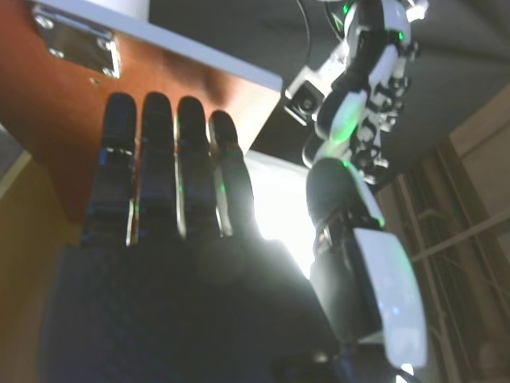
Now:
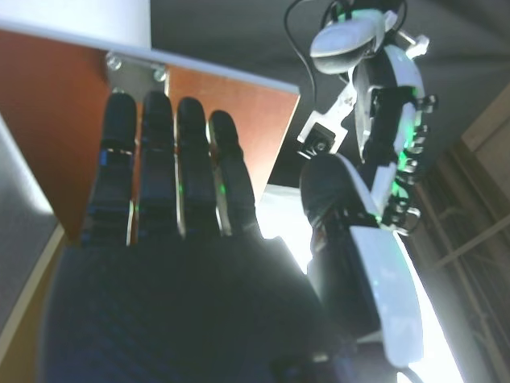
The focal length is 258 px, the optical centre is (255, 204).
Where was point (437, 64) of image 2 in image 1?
[438, 56]
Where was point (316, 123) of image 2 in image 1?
[306, 81]
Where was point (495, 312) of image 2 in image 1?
[453, 311]
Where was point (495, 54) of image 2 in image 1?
[495, 54]
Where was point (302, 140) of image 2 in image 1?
[290, 96]
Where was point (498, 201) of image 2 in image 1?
[475, 208]
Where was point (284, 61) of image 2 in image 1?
[285, 26]
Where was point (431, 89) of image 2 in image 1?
[428, 80]
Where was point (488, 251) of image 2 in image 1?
[457, 254]
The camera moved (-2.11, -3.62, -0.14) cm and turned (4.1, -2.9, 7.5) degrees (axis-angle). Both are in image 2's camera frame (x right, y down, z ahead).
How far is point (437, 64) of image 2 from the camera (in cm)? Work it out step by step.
Same point in image 1: (438, 56)
Lens distortion: too large to triangulate
Depth ≈ 64.3 cm
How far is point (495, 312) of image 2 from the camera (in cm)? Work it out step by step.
Same point in image 1: (453, 311)
Lens distortion: too large to triangulate
Depth ≈ 144.9 cm
